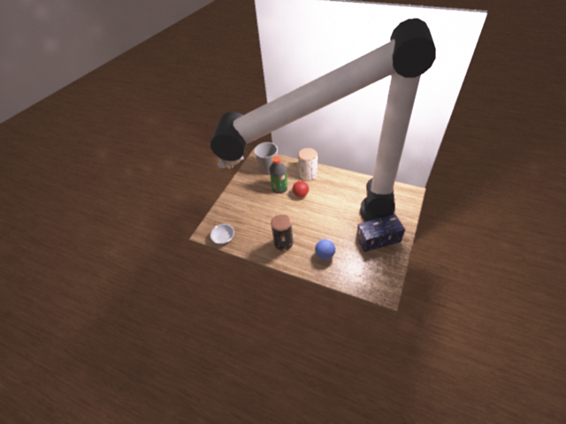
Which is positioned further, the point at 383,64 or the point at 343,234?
the point at 343,234

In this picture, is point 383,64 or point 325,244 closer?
point 383,64

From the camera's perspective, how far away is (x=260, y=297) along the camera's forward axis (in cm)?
181.3

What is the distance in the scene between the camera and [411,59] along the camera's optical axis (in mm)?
747

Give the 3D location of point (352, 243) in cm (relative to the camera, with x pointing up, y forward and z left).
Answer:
(-10.6, 115.4, -23.5)

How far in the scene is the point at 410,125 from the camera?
1.340 m

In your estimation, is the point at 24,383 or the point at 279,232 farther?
the point at 24,383

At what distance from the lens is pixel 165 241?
2096 millimetres

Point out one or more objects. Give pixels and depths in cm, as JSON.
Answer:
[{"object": "can", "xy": [282, 232], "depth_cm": 107.1}, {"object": "bottle", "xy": [279, 176], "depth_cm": 125.0}, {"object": "ball", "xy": [325, 249], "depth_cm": 107.4}, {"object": "box", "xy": [379, 232], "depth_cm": 108.6}]

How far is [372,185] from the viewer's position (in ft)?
3.652

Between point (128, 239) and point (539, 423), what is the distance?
2.235m

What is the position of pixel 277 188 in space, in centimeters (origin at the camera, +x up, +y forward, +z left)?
(8.9, 130.2, 2.2)

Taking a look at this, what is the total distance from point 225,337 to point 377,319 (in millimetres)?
755

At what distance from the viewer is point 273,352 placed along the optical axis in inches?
64.07

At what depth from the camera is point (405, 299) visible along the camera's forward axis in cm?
174.7

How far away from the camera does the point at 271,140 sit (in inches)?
104.30

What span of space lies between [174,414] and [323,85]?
1.481m

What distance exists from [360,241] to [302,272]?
0.223 m
